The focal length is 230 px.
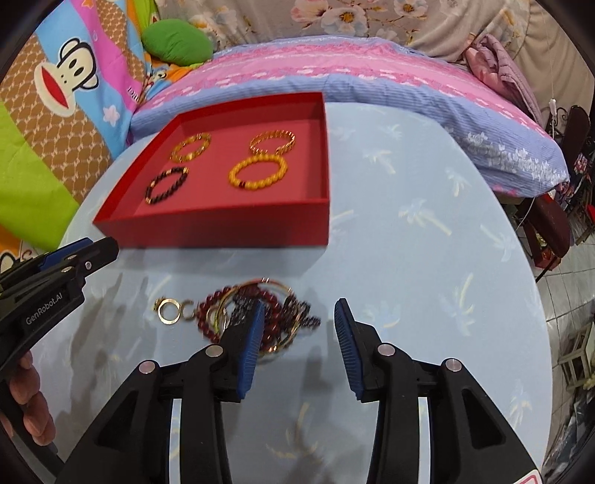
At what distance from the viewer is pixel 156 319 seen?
0.536 feet

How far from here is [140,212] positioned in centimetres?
23.6

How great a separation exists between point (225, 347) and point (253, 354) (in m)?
0.013

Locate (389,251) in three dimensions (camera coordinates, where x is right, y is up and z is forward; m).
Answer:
(0.074, -0.001, 0.178)

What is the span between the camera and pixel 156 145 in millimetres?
262

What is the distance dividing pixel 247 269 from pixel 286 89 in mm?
379

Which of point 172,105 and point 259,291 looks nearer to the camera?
point 259,291

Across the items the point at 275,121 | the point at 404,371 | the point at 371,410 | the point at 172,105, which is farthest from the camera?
the point at 172,105

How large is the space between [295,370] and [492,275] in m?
0.188

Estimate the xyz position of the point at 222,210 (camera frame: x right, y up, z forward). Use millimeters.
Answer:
(-52, 27, 151)

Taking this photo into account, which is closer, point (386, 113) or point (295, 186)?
point (295, 186)

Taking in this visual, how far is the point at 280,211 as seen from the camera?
15.0 cm

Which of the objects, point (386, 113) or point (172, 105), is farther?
point (172, 105)

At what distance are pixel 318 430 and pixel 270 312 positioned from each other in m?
0.086

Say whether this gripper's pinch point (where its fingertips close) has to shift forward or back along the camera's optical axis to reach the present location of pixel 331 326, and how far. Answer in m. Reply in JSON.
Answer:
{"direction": "forward", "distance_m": 0.023}

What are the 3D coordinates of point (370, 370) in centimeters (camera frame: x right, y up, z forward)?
(2.5, -4.1, 6.8)

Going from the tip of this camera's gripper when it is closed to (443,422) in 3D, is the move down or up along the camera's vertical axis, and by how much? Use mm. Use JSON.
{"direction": "down", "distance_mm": 17}

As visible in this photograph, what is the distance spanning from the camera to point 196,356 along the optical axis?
0.070 metres

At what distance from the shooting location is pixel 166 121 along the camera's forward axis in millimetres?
412

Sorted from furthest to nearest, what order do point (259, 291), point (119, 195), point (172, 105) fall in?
point (172, 105)
point (119, 195)
point (259, 291)

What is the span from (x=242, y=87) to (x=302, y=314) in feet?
1.480

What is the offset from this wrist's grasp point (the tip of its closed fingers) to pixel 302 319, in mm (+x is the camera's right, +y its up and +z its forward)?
(2, -10, 20)

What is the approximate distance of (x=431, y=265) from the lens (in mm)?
167

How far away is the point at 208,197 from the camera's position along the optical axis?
0.768 feet

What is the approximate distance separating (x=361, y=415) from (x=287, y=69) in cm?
62.9

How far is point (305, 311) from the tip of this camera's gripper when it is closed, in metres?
0.023

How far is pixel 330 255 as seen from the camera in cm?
18.2
